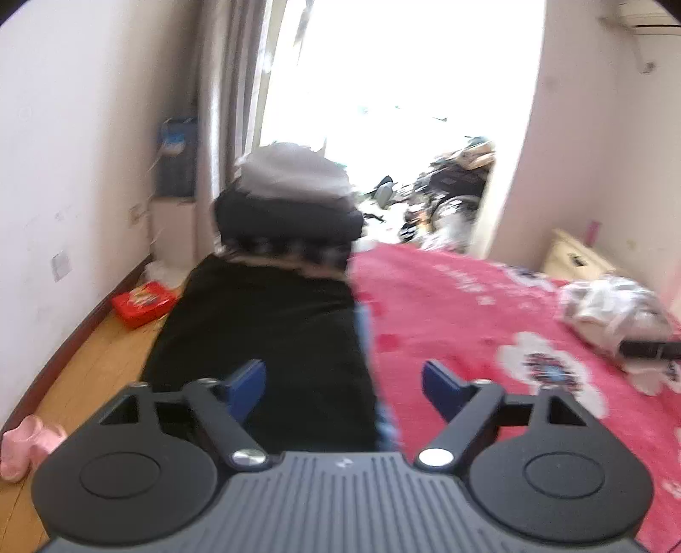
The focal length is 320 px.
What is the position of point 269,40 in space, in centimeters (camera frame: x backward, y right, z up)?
(-141.5, -43.8, 148.9)

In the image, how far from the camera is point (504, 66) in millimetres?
1720

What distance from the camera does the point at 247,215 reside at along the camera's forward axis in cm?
52.8

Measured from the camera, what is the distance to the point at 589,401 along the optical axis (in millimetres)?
419

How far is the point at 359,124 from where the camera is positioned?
115.66 inches

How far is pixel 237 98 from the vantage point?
1.271 meters

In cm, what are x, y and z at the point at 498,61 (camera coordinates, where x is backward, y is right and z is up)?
(-183.9, 125.3, 186.4)

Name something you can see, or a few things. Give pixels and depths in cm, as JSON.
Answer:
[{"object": "wooden floor", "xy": [98, 353], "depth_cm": 88.2}]

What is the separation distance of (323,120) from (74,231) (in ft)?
8.890

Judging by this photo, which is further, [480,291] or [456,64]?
[456,64]

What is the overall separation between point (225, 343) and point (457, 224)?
1.985 meters

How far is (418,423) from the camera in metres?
0.355

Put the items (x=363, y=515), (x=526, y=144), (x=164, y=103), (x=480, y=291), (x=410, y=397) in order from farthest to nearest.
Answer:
1. (x=526, y=144)
2. (x=164, y=103)
3. (x=480, y=291)
4. (x=410, y=397)
5. (x=363, y=515)

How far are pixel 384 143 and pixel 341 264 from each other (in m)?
2.917

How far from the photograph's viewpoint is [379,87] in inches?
108.53

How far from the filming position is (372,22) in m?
2.369

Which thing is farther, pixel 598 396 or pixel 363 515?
pixel 598 396

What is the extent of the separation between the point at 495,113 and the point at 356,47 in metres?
1.604
